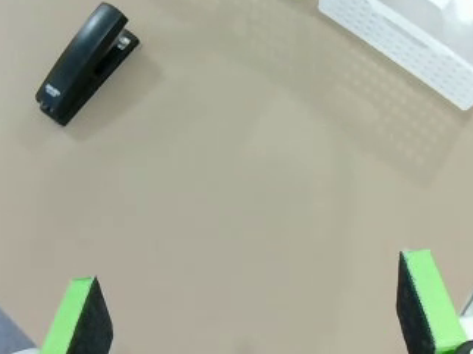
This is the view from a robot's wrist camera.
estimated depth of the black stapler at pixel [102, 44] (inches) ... 19.2
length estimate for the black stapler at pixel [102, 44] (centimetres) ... 11.5
